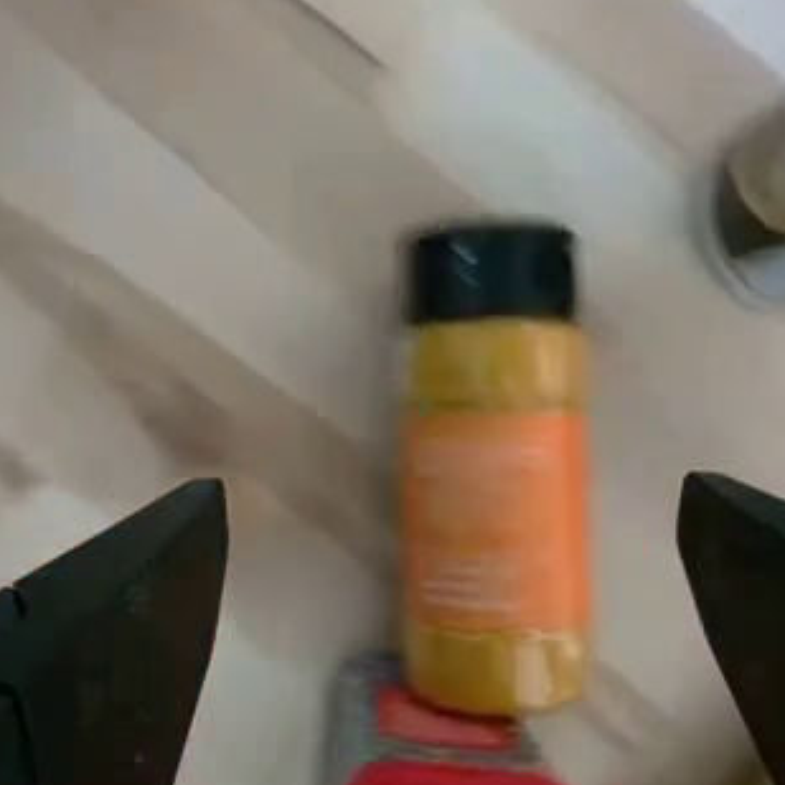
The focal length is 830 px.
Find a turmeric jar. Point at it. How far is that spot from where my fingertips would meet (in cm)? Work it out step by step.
Where the fingertips would meet: pixel (474, 520), depth ~ 10.9 cm
Turmeric jar: pixel (491, 466), depth ~ 18.6 cm
Forward = object depth - fingertip depth = 18.6 - 10.9 = 7.7 cm
Right of the fingertips ~ 1.1 cm
Down from the fingertips ~ 0.1 cm
Straight-line distance = sqrt(forward**2 + right**2 + down**2) = sqrt(7.7**2 + 1.1**2 + 0.1**2) = 7.8 cm
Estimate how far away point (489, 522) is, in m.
0.185
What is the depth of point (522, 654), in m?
0.182
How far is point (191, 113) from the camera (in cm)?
22.7
